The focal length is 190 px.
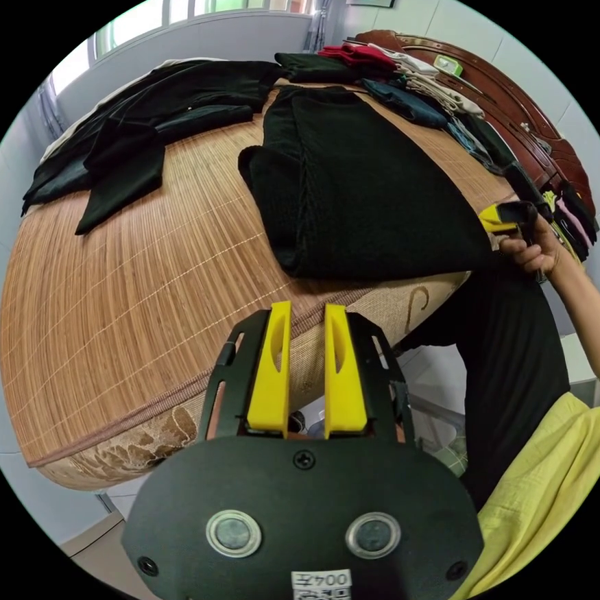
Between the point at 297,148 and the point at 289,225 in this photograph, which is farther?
the point at 297,148

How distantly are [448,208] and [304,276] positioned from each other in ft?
0.98

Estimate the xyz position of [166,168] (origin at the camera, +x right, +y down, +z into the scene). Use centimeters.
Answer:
(-29.8, -29.6, 31.2)

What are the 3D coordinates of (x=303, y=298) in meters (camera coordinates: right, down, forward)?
(0.004, -0.002, 0.236)

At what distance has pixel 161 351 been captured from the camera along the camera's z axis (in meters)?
0.20

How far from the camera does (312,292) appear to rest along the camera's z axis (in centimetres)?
24.0

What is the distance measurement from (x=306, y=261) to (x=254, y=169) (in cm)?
18.4

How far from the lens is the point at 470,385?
315mm

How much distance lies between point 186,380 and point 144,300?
12.8 centimetres

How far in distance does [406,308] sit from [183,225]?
370 mm

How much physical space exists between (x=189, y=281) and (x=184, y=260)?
36 mm

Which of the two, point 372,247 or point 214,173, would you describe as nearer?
point 372,247

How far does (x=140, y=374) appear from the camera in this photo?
0.19m

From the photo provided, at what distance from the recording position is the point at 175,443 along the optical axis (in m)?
0.18

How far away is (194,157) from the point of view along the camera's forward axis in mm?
326

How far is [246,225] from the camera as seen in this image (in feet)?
0.87

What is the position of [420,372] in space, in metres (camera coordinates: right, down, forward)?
(0.670, 0.396, 0.903)

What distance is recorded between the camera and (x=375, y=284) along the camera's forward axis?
0.26 m

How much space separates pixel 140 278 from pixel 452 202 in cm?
54.4

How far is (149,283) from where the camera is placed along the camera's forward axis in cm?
22.7
